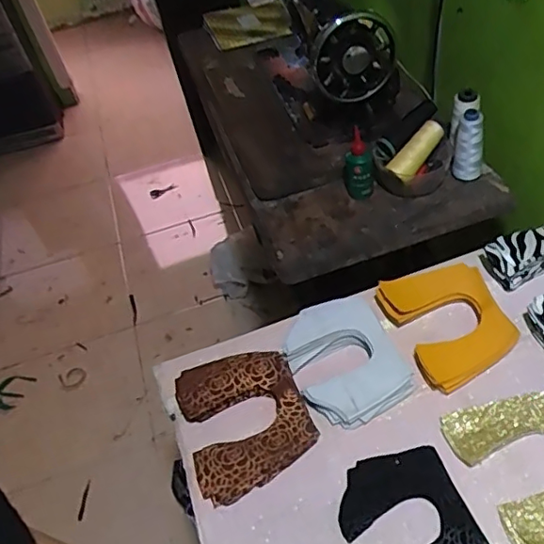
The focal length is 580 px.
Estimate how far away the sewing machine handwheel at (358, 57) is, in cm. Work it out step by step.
Edges: (353, 11), (353, 103)
Physical span ≈ 14.0 cm
Span in pixels = 103 - 11 = 92 px
Depth = focal length · physical span / span in pixels = 580 · 14.0 / 92 = 88.3 cm
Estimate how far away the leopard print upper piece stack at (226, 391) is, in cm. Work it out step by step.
Edges: (224, 357), (265, 484)
Physical span ≈ 15.1 cm
Span in pixels = √((265 - 224)² + (484 - 357)²) = 133 px
Depth = focal length · physical span / span in pixels = 580 · 15.1 / 133 = 65.8 cm
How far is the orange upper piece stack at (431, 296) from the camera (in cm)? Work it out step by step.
Edges: (382, 281), (451, 392)
Physical span ≈ 16.1 cm
Span in pixels = √((451 - 382)² + (392 - 281)²) = 131 px
Depth = focal length · physical span / span in pixels = 580 · 16.1 / 131 = 71.3 cm
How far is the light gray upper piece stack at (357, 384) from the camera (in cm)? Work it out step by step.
Edges: (308, 308), (379, 414)
Physical span ≈ 15.2 cm
Span in pixels = √((379 - 308)² + (414 - 308)²) = 128 px
Depth = focal length · physical span / span in pixels = 580 · 15.2 / 128 = 68.9 cm
